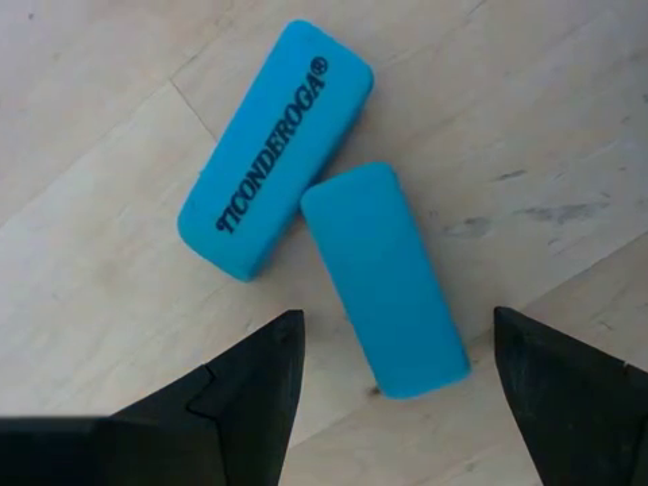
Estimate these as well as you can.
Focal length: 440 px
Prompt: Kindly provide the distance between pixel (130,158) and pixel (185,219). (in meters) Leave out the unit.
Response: 0.024

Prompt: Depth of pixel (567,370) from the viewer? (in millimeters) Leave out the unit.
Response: 72

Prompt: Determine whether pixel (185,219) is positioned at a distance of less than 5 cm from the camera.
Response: No.

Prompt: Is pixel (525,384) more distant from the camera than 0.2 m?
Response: No.

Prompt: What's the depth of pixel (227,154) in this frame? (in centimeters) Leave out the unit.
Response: 9.0

